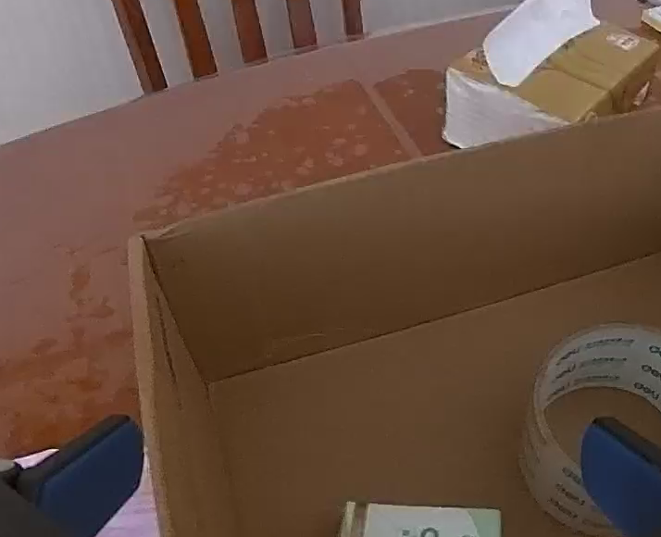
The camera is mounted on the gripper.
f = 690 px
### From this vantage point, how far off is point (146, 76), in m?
The camera is 0.952 m from point (146, 76).

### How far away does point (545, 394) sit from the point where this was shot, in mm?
It's 278 mm away.

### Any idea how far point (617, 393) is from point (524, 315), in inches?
That's roughly 2.5 in.

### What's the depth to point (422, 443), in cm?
Roughly 30.5 cm from the viewpoint.

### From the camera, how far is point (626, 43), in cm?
It's roughly 42.1 cm from the lens.

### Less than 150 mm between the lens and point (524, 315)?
no

